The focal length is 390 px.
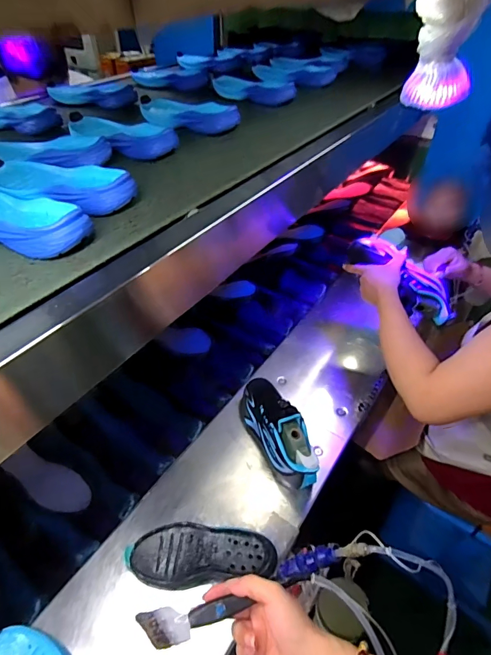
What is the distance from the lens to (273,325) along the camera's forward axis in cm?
101.6

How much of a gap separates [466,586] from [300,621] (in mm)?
858

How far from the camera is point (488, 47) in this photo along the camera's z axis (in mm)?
1038

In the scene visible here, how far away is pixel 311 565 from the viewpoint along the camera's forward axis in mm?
483

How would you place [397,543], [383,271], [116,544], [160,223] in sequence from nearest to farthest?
[160,223] < [116,544] < [383,271] < [397,543]

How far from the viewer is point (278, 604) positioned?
363 mm

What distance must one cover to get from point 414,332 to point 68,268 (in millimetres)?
519

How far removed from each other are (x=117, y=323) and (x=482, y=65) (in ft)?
3.795

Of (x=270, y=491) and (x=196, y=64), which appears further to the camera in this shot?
(x=196, y=64)

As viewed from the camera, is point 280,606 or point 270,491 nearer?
point 280,606

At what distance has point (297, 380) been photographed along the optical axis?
2.694 feet

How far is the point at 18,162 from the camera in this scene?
0.589 meters

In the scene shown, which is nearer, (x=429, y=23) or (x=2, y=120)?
(x=429, y=23)

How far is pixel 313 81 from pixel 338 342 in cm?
66.9

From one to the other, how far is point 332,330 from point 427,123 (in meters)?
0.758

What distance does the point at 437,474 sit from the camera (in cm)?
77.9

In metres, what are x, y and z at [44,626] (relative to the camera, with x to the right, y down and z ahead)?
(-0.267, 0.398, 0.502)

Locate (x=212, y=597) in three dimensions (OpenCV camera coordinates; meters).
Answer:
(-0.034, 0.276, 0.391)

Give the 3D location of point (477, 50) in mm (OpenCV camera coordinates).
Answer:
(611, -728, 1057)

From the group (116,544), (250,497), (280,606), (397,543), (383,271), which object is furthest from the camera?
(397,543)

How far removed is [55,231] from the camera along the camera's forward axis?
0.428m

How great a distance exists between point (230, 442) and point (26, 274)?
45.9 cm

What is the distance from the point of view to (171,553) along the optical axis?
22.14 inches
